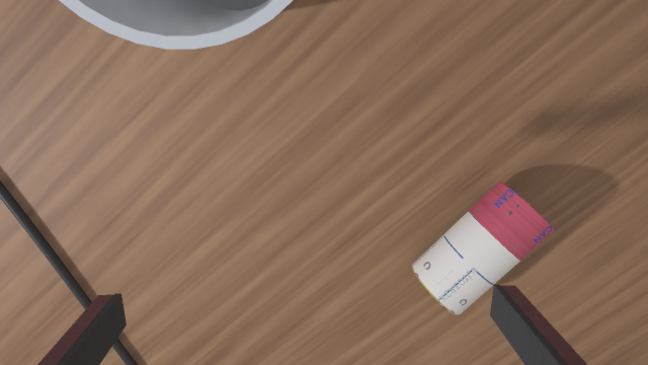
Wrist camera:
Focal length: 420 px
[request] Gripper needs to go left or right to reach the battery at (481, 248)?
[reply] right
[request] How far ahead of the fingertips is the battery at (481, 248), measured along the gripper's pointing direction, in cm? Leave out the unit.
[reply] 7.3
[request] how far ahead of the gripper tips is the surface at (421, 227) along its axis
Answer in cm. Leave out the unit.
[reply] 10.4
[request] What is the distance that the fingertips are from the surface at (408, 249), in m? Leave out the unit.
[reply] 0.122
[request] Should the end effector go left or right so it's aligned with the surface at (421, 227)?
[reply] right
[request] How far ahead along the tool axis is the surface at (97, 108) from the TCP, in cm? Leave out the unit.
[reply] 10.3
